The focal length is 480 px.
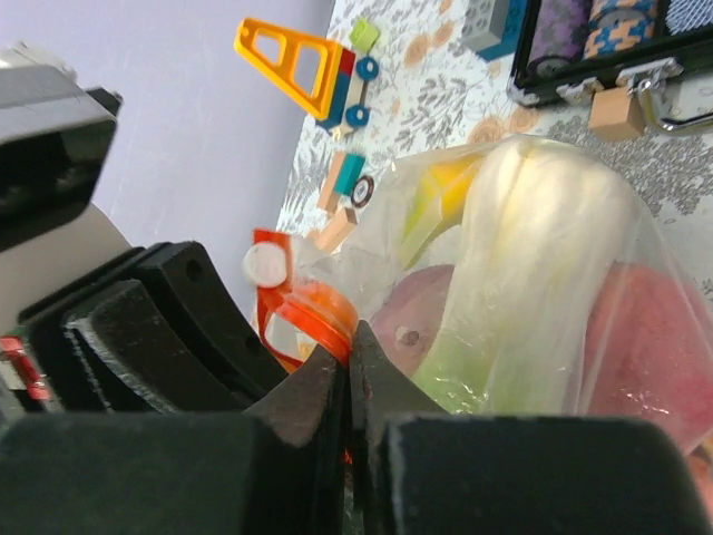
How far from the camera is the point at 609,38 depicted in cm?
30.0

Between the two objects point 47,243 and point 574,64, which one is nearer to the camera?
point 47,243

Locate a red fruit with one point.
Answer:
(655, 346)

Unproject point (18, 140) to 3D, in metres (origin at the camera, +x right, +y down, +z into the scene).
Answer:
(-0.075, -0.028, 0.105)

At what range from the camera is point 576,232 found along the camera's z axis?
0.581ft

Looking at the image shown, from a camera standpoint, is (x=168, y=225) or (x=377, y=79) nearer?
(x=377, y=79)

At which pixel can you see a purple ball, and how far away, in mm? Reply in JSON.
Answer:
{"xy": [421, 318], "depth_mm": 188}

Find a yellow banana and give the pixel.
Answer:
(443, 184)

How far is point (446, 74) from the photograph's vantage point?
19.46 inches

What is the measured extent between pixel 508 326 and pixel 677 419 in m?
0.085

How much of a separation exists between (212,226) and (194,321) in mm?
650

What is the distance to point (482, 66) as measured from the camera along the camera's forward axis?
45.2 centimetres

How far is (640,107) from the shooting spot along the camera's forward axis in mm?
308

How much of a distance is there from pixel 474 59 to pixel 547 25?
0.417ft

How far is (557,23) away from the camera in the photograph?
0.335 m

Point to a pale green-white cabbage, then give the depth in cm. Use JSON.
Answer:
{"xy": [533, 256], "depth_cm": 17.9}

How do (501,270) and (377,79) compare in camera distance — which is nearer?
(501,270)

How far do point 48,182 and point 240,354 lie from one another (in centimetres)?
7.3

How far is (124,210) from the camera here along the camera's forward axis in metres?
0.692

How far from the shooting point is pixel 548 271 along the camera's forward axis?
177 mm

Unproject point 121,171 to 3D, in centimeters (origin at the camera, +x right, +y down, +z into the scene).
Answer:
(-33.7, -13.8, 68.7)
